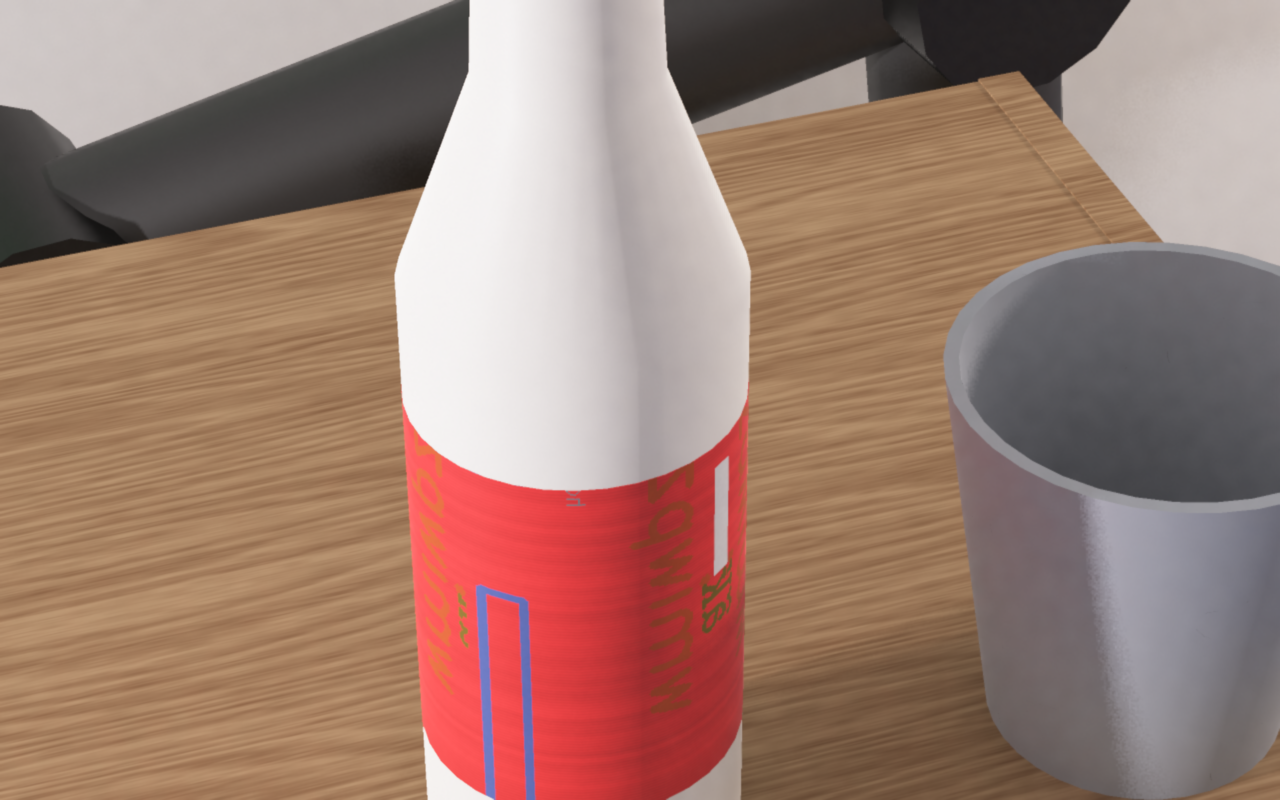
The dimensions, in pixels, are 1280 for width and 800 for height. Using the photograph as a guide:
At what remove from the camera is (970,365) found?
62.2 cm

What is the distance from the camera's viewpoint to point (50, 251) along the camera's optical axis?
904 millimetres

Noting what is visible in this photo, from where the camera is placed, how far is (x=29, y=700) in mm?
659

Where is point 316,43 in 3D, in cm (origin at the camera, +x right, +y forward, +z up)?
(-11.6, 114.5, 12.8)

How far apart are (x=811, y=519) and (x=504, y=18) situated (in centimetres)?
23.3

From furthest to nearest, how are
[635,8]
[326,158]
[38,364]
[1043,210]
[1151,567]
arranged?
[326,158]
[1043,210]
[38,364]
[1151,567]
[635,8]

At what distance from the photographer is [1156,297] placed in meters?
0.644

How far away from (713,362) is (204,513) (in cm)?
21.3

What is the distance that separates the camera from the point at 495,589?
54.6 centimetres

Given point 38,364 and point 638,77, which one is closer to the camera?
point 638,77

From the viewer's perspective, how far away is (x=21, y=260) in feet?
2.957

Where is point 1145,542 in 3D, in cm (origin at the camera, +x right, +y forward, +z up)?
(9.2, 58.0, -2.6)

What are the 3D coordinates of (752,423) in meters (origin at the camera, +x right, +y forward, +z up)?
(0.026, 0.732, -0.005)

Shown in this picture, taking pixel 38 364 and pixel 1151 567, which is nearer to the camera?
pixel 1151 567

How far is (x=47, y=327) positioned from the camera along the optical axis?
76.4 centimetres

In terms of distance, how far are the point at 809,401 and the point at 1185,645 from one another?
160mm

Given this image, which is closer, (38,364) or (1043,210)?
(38,364)

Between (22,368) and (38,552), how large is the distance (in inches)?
2.72

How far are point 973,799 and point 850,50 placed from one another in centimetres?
34.1

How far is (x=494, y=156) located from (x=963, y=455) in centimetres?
13.8

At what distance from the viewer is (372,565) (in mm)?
692

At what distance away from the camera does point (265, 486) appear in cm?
71.5

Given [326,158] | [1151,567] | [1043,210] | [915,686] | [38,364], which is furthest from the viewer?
[326,158]
